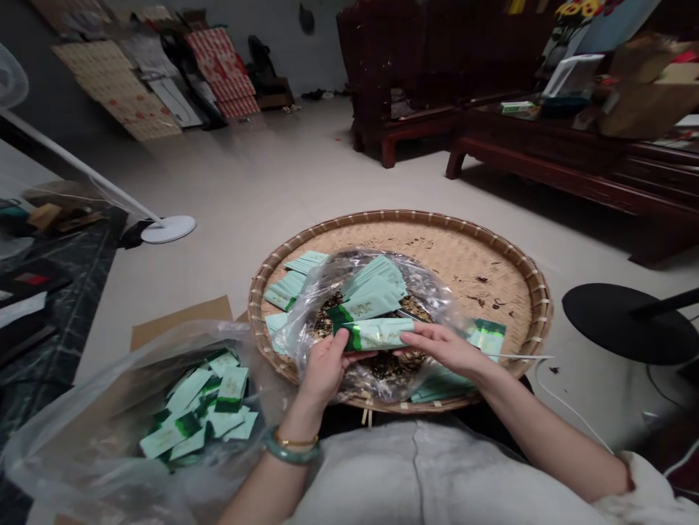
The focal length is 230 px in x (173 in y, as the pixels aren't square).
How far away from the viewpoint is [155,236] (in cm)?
160.9

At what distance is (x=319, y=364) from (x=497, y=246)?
57.0 cm

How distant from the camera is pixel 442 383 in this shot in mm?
363

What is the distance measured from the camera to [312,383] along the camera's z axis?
0.290m

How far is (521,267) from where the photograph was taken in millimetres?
532

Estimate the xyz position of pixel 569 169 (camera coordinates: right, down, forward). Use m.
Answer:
(1.061, -0.589, 1.036)

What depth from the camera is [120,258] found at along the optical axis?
5.087 feet

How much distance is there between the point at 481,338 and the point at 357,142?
248.5cm

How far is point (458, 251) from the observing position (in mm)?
647

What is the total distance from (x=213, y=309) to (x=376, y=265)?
23.31 inches

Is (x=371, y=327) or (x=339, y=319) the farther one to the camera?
(x=339, y=319)

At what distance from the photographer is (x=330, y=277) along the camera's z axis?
0.477 m

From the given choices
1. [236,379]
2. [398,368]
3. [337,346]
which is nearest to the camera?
[337,346]

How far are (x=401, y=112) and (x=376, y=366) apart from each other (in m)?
2.122

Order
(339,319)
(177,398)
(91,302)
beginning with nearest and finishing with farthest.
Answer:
(339,319)
(177,398)
(91,302)

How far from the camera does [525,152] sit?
3.805 feet

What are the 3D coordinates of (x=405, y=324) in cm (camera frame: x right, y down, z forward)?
(8.0, 11.6, 31.8)

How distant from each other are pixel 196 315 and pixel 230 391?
31.7cm

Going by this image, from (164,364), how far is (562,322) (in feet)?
4.542

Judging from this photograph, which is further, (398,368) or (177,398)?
(177,398)

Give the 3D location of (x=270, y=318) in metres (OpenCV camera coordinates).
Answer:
(-0.193, 0.183, 0.568)

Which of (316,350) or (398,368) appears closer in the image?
(316,350)

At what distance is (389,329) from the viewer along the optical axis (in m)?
0.314
